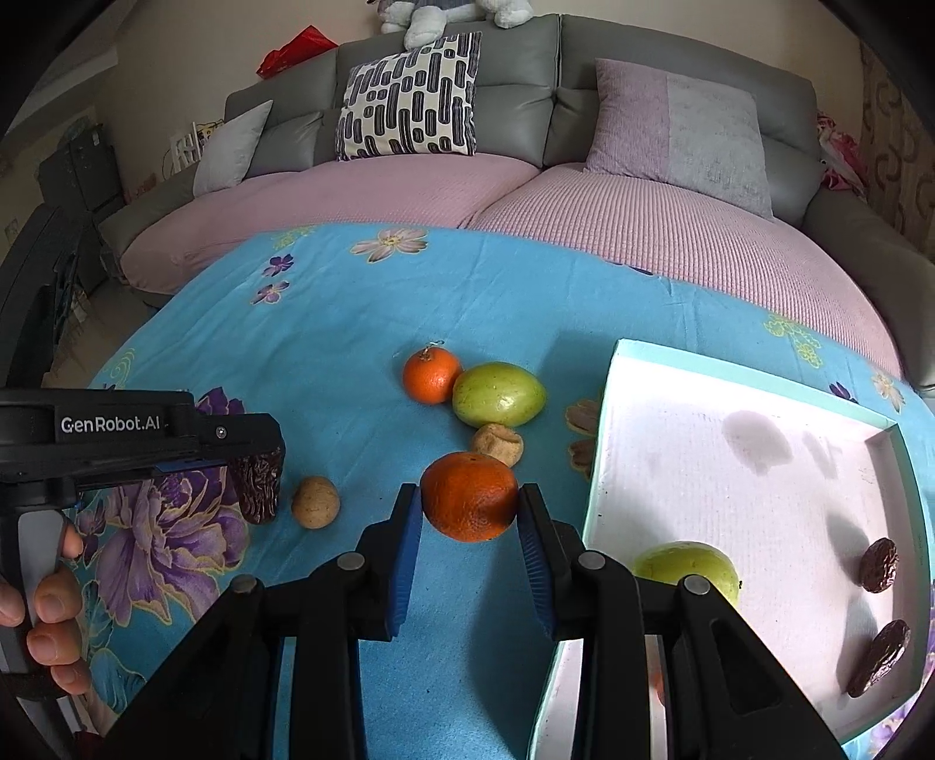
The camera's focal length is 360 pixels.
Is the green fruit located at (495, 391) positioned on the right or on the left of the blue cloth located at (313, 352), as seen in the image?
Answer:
Right.
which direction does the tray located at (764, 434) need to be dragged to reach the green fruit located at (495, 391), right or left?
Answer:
Left.
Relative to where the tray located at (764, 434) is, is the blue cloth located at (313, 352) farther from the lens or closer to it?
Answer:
Farther.
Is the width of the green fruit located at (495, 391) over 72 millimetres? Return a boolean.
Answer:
False
